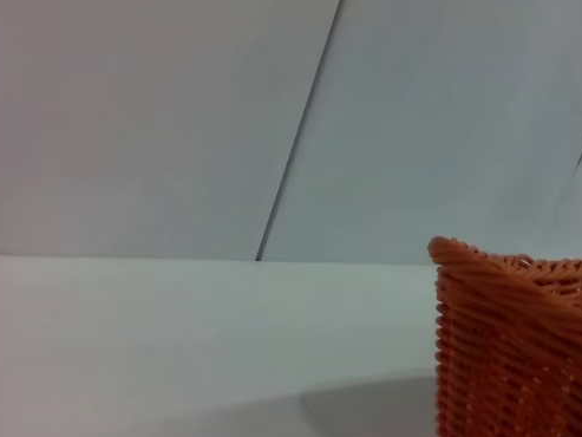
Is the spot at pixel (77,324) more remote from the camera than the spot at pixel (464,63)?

No.

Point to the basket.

(554,389)

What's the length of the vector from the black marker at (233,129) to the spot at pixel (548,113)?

I'd need a view that shows the black marker, and this one doesn't.

